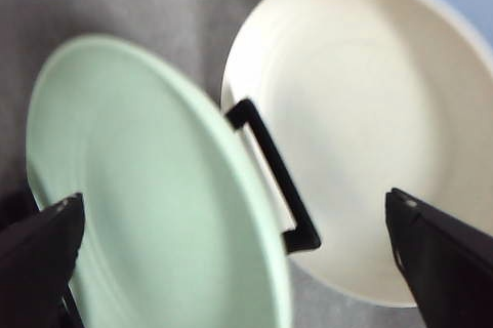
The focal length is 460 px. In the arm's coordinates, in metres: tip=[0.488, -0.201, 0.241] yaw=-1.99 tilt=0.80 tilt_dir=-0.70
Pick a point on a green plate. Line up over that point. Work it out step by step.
Green plate: pixel (158, 205)
Where the gripper would land: (173, 251)
Offset right in the picture ≈ -0.010 m
Offset up in the picture ≈ 0.022 m
Picture right, in the arm's axes = (cos(yaw), sin(yaw)) = (cos(-1.99), sin(-1.99)) = (-0.407, -0.913)
Picture up, in the arm's axes = (-sin(yaw), cos(yaw)) = (0.913, -0.407)
Move = offset right × picture right + offset up × picture up = -0.010 × (-0.407, -0.913) + 0.022 × (0.913, -0.407) = (0.024, 0.000) m
Goal = tip + move = (0.488, -0.201) + (0.024, 0.000) = (0.512, -0.201) m
Distance to move = √(0.024² + 0.000²) = 0.024 m
Already lined up (within 0.02 m)? 0.024 ≥ 0.02, so no
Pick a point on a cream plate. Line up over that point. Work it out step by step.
Cream plate: pixel (382, 144)
Where the gripper would land: (173, 251)
Offset right in the picture ≈ 0.120 m
Offset up in the picture ≈ 0.063 m
Picture right, in the arm's axes = (cos(yaw), sin(yaw)) = (cos(-1.99), sin(-1.99)) = (-0.407, -0.913)
Picture up, in the arm's axes = (-sin(yaw), cos(yaw)) = (0.913, -0.407)
Move = offset right × picture right + offset up × picture up = 0.120 × (-0.407, -0.913) + 0.063 × (0.913, -0.407) = (0.009, -0.135) m
Goal = tip + move = (0.488, -0.201) + (0.009, -0.135) = (0.497, -0.336) m
Distance to move = √(0.009² + (-0.135)²) = 0.135 m
Already lined up (within 0.02 m)? 0.135 ≥ 0.02, so no
